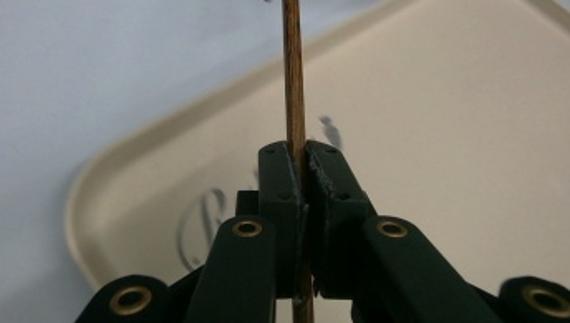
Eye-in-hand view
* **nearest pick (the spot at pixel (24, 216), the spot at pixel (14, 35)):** spot at pixel (24, 216)
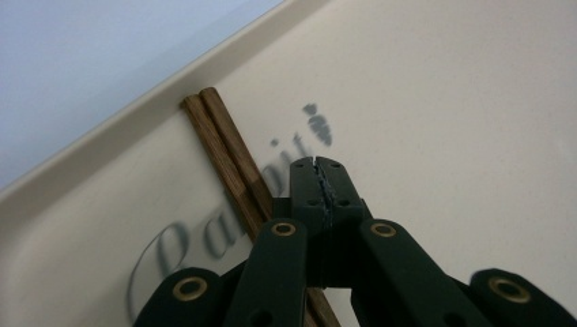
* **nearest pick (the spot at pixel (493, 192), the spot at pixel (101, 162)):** spot at pixel (101, 162)
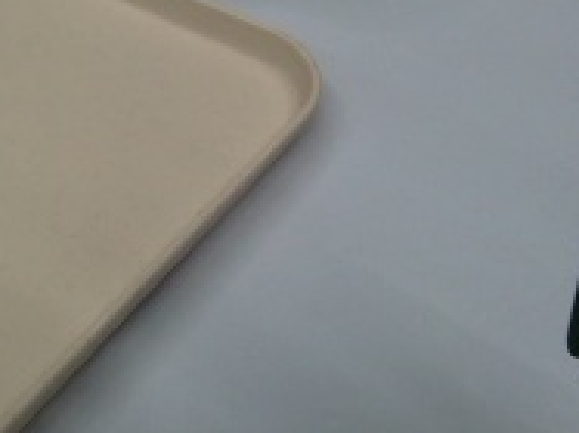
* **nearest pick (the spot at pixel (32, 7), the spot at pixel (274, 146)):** spot at pixel (274, 146)
